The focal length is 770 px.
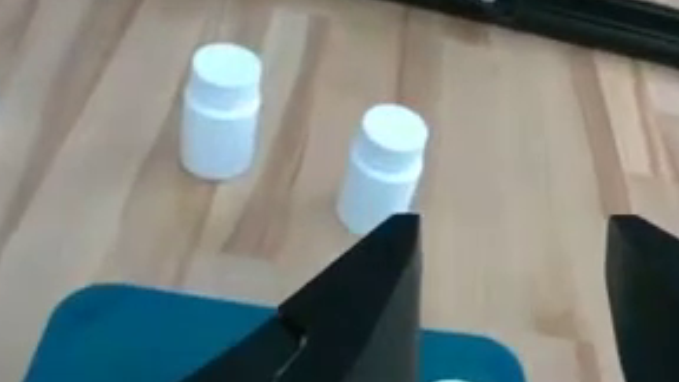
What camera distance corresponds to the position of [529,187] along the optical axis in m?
0.502

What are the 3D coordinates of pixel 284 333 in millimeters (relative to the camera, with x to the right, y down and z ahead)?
(-5, 13, 74)

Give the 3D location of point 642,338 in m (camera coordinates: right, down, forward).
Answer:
(0.037, 0.018, 0.091)

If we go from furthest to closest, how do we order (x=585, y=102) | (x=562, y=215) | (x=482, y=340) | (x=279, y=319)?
(x=585, y=102)
(x=562, y=215)
(x=482, y=340)
(x=279, y=319)

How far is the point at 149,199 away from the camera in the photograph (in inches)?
17.56

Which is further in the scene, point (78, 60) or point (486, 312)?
point (78, 60)

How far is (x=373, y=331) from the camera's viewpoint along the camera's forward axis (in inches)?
2.88

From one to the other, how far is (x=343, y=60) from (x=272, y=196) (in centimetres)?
14.8

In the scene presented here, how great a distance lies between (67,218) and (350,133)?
0.177 m

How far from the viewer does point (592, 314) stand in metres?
0.437

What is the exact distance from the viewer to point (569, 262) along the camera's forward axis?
46.2 cm

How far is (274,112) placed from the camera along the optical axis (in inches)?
20.23

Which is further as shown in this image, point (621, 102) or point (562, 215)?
point (621, 102)

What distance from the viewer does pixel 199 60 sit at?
428 mm

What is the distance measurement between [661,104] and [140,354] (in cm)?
45.8

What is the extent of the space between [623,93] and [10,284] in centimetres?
45.1

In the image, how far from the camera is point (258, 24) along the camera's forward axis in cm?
57.4

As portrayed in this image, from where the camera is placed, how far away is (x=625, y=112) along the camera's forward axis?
1.904 feet

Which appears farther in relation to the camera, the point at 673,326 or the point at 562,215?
the point at 562,215

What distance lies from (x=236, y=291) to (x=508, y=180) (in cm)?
19.5

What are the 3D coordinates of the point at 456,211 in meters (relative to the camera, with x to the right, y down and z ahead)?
(0.073, 0.012, 0.477)

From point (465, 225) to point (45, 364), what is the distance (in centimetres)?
25.3

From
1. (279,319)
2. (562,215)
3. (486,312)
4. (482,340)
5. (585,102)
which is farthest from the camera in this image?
(585,102)
